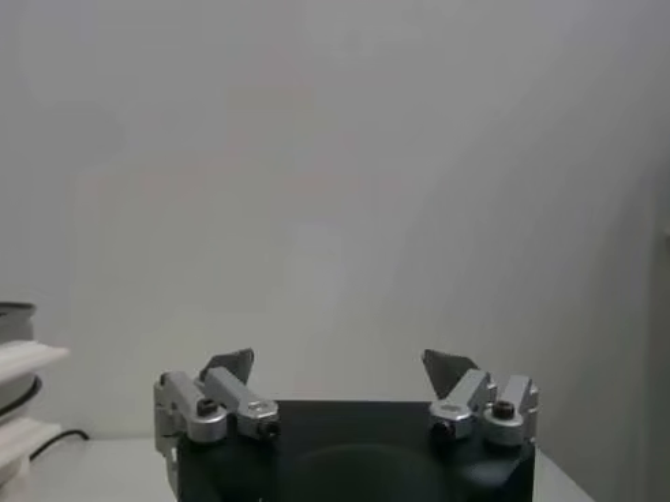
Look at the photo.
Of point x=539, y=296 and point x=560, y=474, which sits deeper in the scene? Point x=539, y=296 is the more distant one.
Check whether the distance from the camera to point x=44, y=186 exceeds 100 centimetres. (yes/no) No
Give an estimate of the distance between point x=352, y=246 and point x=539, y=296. About 28.3 centimetres, straight-line.
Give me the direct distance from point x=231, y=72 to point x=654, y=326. Approximately 72.3 centimetres.
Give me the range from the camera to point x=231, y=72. Close to 66.6 centimetres.
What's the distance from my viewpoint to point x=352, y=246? I'd say 66.6 centimetres.
